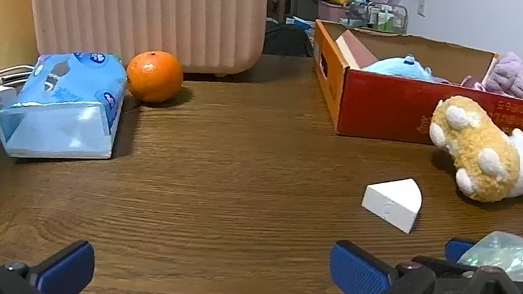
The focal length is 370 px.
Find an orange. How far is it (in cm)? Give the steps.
Pixel: (153, 73)
Edges: (151, 51), (159, 102)
Apparent span = √((159 - 151)² + (102 - 51)²) = 52 px
True span ≈ 5.7 cm
Distance = focal length · true span / apparent span = 370 · 5.7 / 52 = 40.6 cm
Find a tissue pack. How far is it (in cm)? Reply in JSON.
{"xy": [67, 109], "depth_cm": 28.3}
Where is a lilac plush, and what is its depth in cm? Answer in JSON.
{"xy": [511, 77], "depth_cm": 31.9}
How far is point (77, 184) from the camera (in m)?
0.282
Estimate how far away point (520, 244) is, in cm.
15.0
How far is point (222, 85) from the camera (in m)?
0.455
